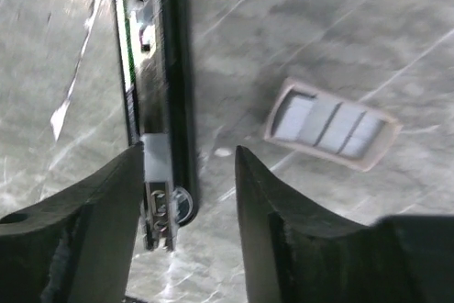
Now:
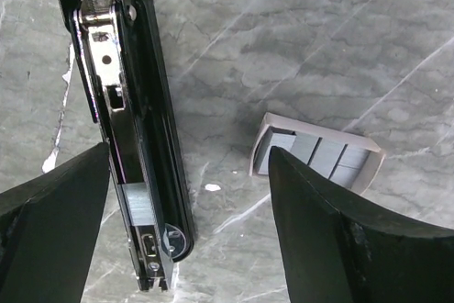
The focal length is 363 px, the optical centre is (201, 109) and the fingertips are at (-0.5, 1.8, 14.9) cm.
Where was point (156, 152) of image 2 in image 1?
[175, 108]
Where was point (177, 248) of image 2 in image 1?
[181, 212]
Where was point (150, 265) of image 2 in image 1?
[156, 225]
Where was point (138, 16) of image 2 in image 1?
out of view
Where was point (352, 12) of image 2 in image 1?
out of view
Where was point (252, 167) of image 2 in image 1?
[269, 130]
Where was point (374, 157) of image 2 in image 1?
[388, 129]
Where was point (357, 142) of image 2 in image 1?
[372, 113]
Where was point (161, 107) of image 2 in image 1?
[184, 62]
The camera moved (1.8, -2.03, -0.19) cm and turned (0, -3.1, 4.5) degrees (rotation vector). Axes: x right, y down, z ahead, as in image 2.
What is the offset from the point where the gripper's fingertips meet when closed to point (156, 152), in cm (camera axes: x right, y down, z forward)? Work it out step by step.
Match in image 1: (175, 108)
Lens distortion: small
Without the rotation = (175, 108) rotated by (0, 3.1, -4.5) degrees = (195, 109)
Disparity in y = 109 - 152 = -43 px
Pixels from centre = 109 - 109 = 0 px
Depth = (focal length · move down - pixels from centre · move ahead) / disparity = (363 · (-2.03) - 0 · (-0.19)) / (-43) = (-736.89 - 0) / (-43) = -736.89 / (-43) = 17.1 cm
Right of the camera = (x - centre x) · depth / focal length = (156 - 201) · 17.1 / 363 = -2.1 cm
Down from the camera = (y - centre y) · depth / focal length = (152 - 109) · 17.1 / 363 = 2.0 cm
From the fingertips = (right, down, depth) - fingertips = (-2.1, 2.0, 17.1) - (-0.5, 1.8, 14.9) = (-1.6, 0.2, 2.2) cm
Is that point where the fingertips would close? maybe
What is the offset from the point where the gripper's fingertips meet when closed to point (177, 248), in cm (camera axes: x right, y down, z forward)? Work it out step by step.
Match in image 1: (181, 212)
Lens distortion: small
Without the rotation = (181, 212) rotated by (0, 3.1, -4.5) degrees = (209, 212)
Disparity in y = 212 - 248 = -36 px
Pixels from centre = 212 - 109 = 103 px
Depth = (focal length · move down - pixels from centre · move ahead) / disparity = (363 · (-2.03) - 103 · (-0.19)) / (-36) = (-736.89 - (-19.57)) / (-36) = -717.32 / (-36) = 19.9 cm
Right of the camera = (x - centre x) · depth / focal length = (177 - 201) · 19.9 / 363 = -1.3 cm
Down from the camera = (y - centre y) · depth / focal length = (248 - 109) · 19.9 / 363 = 7.6 cm
From the fingertips = (right, down, depth) - fingertips = (-1.3, 7.6, 19.9) - (-0.5, 1.8, 14.9) = (-0.8, 5.8, 5.0) cm
Is that point where the fingertips would close? no
